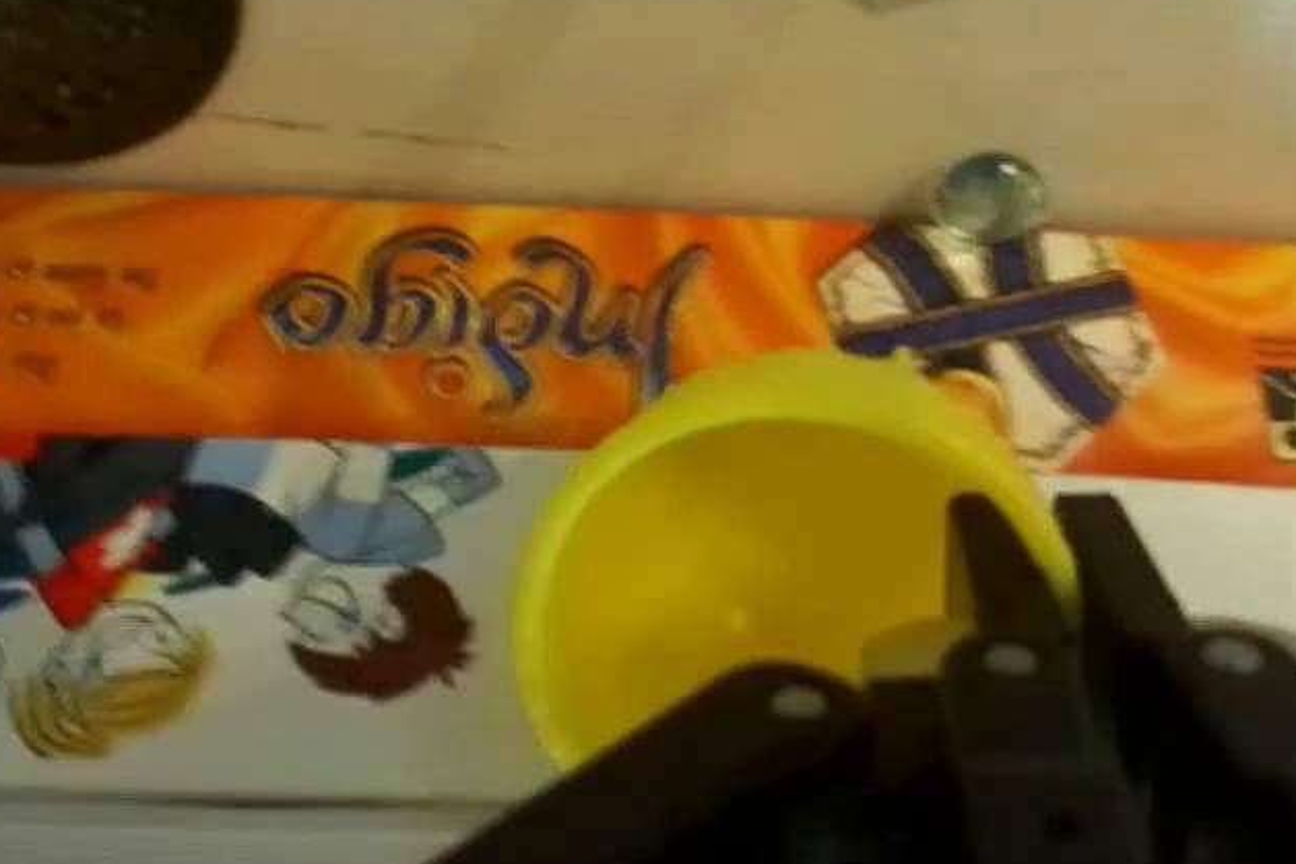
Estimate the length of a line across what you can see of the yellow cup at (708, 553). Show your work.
True span ≈ 5.9 cm
Endpoints: (510, 607), (1024, 467)
Apparent span = sqrt((1024 - 510)^2 + (607 - 467)^2) = 533 px
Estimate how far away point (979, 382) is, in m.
0.233
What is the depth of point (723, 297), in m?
0.238
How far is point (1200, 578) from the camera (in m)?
0.208
